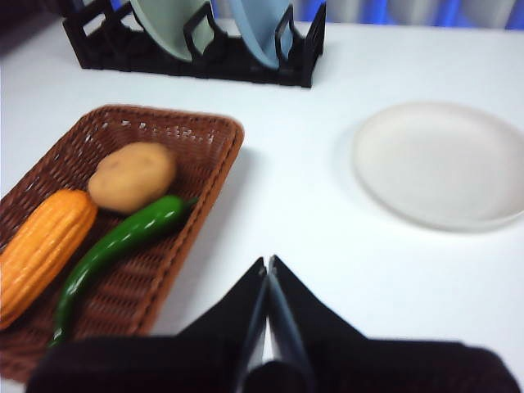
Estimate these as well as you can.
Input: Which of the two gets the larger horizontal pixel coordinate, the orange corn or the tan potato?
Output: The tan potato.
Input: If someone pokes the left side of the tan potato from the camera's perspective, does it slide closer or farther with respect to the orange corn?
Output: Farther.
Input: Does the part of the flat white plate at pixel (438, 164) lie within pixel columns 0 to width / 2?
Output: No.
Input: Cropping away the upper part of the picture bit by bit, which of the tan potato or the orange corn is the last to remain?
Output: The orange corn.
